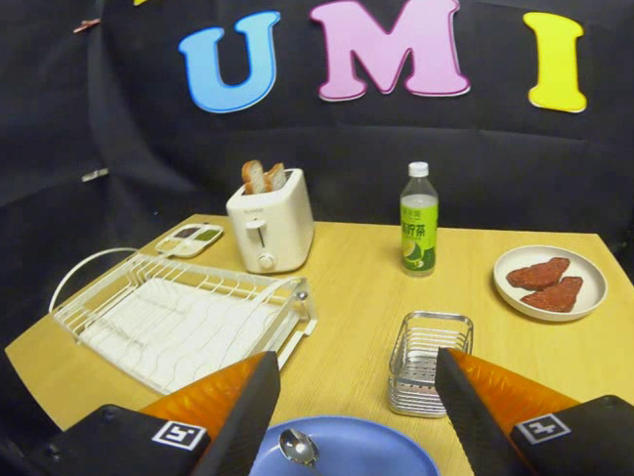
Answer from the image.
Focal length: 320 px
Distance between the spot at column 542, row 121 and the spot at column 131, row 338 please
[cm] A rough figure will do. 99 cm.
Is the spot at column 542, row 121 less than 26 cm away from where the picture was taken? Nope.
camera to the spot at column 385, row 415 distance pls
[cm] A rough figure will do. 31 cm.
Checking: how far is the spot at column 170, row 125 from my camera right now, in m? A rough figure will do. 0.86 m.
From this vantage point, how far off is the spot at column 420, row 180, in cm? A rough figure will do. 47 cm.
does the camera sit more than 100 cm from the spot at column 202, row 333 Nope.
